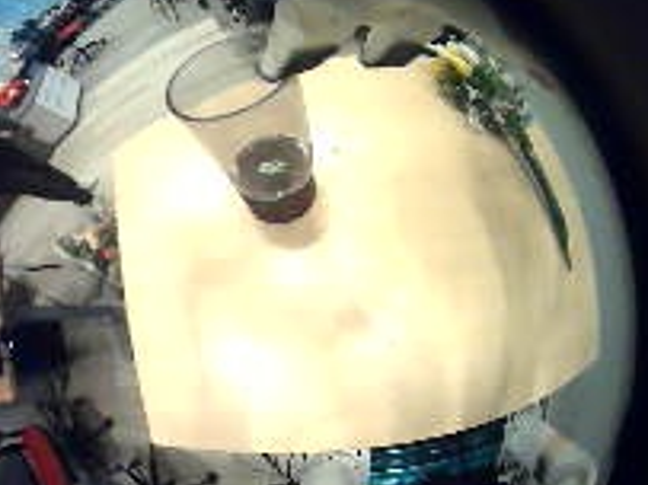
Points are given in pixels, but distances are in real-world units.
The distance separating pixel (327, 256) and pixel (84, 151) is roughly two thousand two hundred eighty-three millimetres.
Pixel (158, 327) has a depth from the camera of three hundred sixty millimetres.
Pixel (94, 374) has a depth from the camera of eight hundred eighty-five millimetres.
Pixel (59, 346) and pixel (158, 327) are one thousand six hundred eighty-four millimetres apart.
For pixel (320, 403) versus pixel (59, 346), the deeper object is pixel (59, 346).
